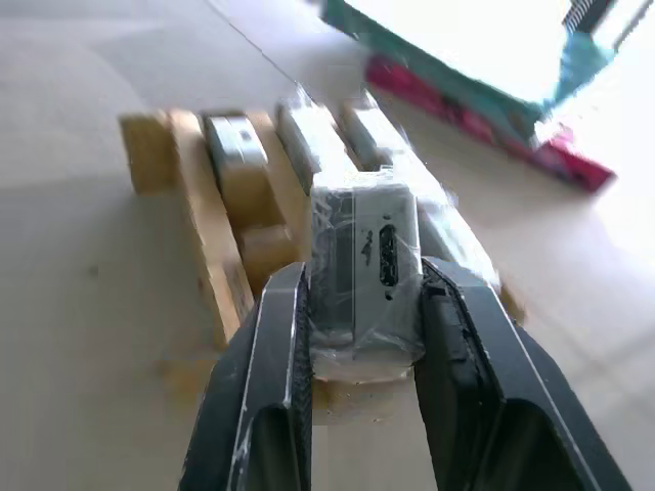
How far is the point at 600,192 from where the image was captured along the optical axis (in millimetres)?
332

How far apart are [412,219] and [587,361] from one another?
0.204 m

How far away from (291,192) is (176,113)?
8.6 centimetres

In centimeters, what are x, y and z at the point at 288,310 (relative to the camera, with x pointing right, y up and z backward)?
(-0.6, -1.2, -7.3)

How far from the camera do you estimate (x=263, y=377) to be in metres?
0.061

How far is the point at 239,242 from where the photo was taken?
0.194 meters

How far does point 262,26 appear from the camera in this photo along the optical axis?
0.401 meters

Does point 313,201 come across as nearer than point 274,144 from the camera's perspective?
Yes

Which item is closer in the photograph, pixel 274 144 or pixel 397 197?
pixel 397 197

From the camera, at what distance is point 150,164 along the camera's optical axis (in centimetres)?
23.4

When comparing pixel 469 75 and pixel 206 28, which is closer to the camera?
pixel 469 75

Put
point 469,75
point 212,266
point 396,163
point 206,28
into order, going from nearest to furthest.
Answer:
point 212,266 < point 396,163 < point 469,75 < point 206,28

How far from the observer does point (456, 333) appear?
67mm

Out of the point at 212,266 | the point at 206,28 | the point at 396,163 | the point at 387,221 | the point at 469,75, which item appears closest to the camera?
the point at 387,221

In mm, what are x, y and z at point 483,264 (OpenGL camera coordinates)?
(75, -9, -187)

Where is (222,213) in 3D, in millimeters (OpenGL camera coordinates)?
(-49, 15, -200)

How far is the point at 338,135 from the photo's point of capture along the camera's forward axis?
248 mm

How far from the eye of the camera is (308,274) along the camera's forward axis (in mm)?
90

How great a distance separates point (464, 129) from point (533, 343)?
321 mm

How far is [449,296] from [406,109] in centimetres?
31.0

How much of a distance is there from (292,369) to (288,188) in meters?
0.163

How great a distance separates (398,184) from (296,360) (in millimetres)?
46

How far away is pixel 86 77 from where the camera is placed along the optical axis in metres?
0.299
